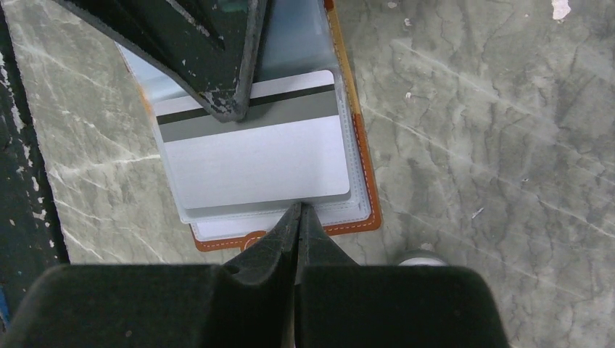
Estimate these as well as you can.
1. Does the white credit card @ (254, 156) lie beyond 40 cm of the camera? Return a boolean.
False
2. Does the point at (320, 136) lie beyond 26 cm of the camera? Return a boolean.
False
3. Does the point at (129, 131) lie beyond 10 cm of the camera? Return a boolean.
True
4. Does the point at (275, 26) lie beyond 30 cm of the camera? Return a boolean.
False
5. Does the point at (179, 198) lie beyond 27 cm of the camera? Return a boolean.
False
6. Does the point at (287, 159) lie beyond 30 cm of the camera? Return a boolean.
False
